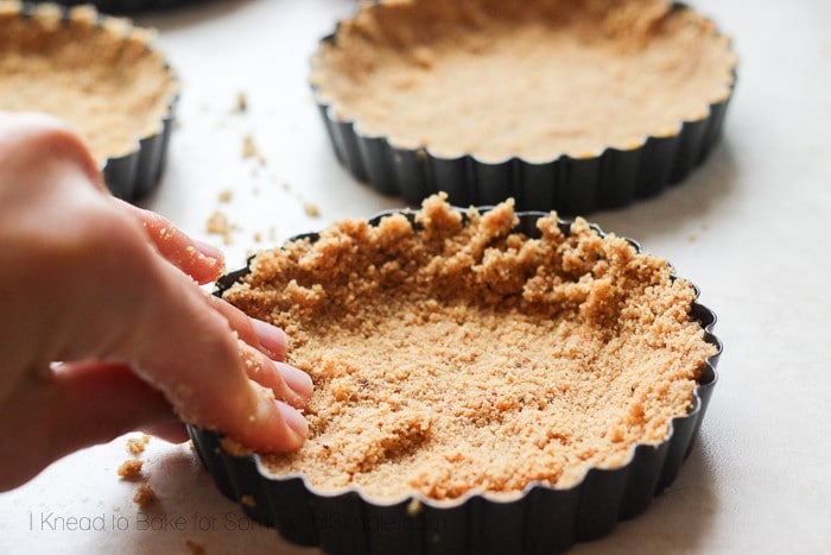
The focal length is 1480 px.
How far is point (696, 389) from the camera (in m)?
0.298
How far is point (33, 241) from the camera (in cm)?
25.8
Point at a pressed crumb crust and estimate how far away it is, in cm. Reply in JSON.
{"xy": [474, 349], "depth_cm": 33.1}
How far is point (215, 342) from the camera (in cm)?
27.9
